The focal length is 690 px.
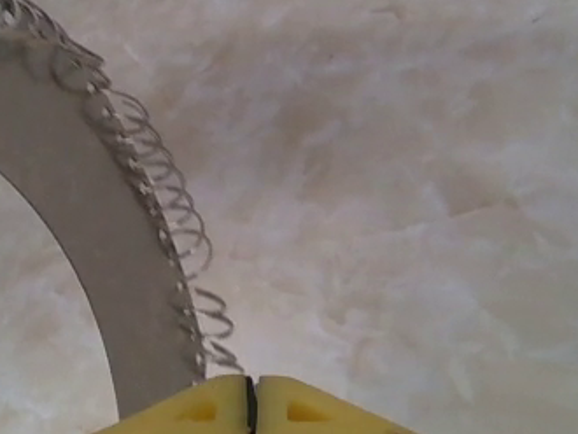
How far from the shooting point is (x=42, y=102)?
0.17m

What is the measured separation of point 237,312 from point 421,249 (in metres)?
0.10

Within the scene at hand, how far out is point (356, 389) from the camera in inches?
12.26

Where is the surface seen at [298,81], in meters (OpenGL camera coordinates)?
(0.006, 0.090, -0.452)

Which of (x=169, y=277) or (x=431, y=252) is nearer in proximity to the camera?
(x=169, y=277)

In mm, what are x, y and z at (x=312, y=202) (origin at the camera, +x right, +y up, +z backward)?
(13, 9, -386)

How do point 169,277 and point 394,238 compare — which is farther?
point 394,238

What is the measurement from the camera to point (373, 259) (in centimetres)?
34.7

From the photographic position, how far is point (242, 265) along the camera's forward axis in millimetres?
382

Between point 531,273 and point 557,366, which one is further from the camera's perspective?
point 531,273

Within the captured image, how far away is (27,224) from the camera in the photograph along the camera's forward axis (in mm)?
495

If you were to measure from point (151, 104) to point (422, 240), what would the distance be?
259 mm

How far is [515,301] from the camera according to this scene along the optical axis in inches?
11.93

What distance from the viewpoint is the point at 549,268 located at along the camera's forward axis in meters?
0.30

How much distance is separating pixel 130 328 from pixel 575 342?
18.4 cm

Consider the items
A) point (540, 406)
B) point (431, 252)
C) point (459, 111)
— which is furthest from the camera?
point (459, 111)

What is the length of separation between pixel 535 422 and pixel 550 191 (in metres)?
0.11

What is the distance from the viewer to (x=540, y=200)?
32.5 centimetres

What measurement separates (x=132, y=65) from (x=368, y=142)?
0.26 metres

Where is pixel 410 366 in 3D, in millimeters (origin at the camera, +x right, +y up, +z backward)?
(52, -64, -307)

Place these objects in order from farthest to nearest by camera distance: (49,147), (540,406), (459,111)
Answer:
(459,111) → (540,406) → (49,147)

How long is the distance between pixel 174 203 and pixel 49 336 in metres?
0.11

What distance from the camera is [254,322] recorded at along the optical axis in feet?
1.17
